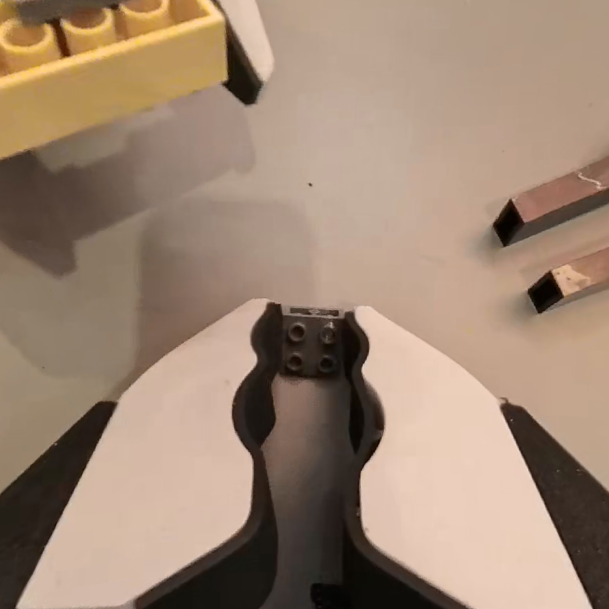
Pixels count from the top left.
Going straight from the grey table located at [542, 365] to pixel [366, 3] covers 127 millimeters.
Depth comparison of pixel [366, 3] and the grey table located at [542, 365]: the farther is pixel [366, 3].
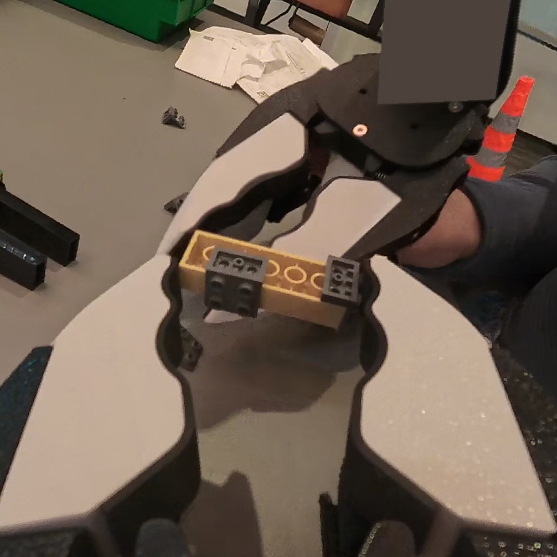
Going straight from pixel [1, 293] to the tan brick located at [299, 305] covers 140 millimeters.
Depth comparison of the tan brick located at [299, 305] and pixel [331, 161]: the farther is pixel [331, 161].
